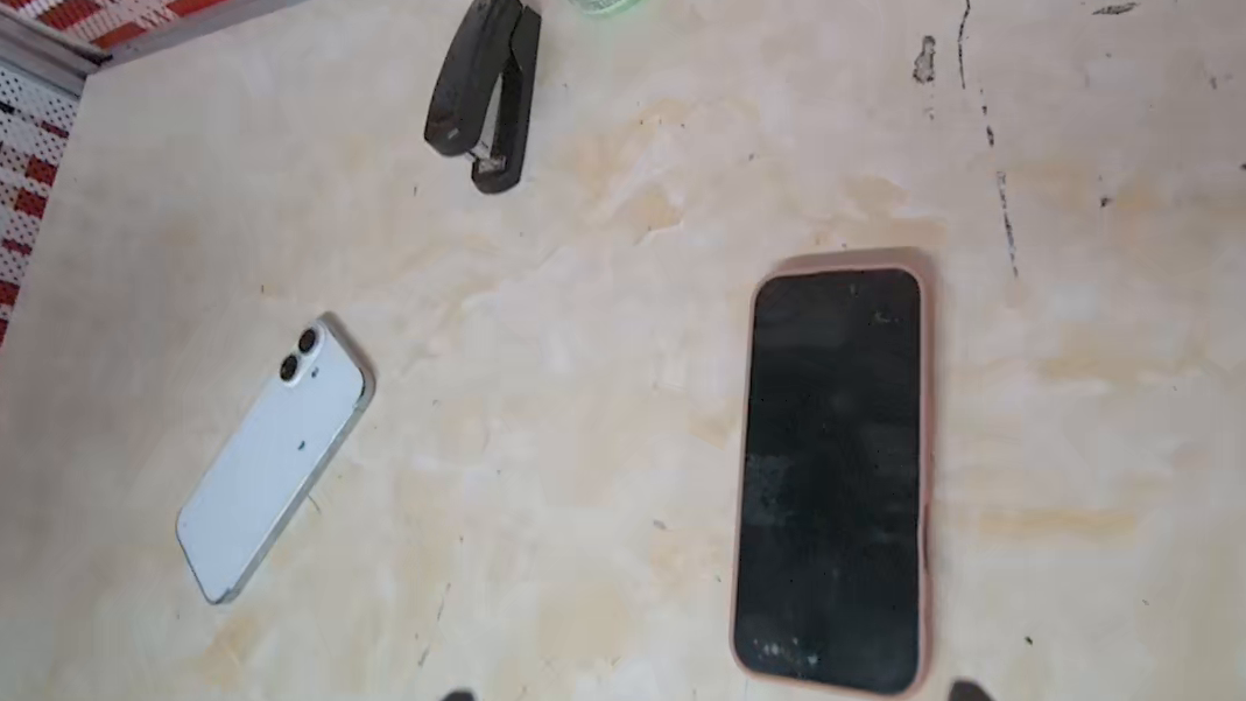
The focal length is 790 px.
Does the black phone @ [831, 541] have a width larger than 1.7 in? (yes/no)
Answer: yes
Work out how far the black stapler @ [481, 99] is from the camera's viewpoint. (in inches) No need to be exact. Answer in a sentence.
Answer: The black stapler @ [481, 99] appears at a camera distance of 16 in.
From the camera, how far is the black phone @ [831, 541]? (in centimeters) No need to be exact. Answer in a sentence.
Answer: The black phone @ [831, 541] sits 29 cm from the camera.
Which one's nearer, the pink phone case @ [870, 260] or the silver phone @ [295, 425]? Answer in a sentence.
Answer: Comparing the pink phone case @ [870, 260] with the silver phone @ [295, 425], the nearer to the camera is the pink phone case.
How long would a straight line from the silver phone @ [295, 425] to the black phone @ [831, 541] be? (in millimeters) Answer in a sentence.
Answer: The vector from the silver phone @ [295, 425] to the black phone @ [831, 541] has a length of 316 mm.
